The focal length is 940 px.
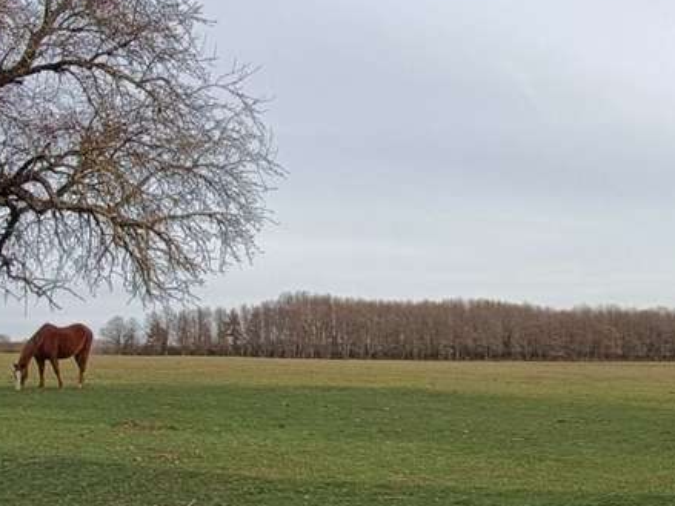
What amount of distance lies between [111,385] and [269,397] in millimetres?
8177

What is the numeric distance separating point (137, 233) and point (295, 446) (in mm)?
4828

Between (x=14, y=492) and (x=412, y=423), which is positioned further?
(x=412, y=423)

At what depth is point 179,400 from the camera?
28275 mm

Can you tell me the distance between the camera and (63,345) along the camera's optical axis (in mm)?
35011

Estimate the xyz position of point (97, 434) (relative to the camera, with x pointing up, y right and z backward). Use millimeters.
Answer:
(-3559, -4636, -19718)

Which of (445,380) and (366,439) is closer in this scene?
(366,439)

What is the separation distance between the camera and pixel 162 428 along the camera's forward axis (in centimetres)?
2109

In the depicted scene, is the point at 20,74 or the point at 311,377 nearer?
the point at 20,74

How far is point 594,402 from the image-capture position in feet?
101

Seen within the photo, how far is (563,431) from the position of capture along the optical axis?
20.8 meters

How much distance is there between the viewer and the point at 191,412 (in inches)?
971

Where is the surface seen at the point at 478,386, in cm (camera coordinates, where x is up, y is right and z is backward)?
(-584, 629, -4112)

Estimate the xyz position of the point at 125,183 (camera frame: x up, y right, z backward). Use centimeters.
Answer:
(120, -352, -1655)

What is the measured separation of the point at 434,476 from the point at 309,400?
15.8m

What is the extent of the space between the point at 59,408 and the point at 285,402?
20.9 ft

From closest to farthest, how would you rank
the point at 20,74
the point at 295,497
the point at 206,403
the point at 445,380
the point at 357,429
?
the point at 295,497, the point at 20,74, the point at 357,429, the point at 206,403, the point at 445,380

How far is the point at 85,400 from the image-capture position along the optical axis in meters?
27.9

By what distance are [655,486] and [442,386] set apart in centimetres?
2766

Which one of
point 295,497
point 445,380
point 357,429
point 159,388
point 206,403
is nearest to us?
point 295,497

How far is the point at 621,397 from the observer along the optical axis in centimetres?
3394

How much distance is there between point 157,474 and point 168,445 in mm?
4360

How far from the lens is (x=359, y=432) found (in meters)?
20.5
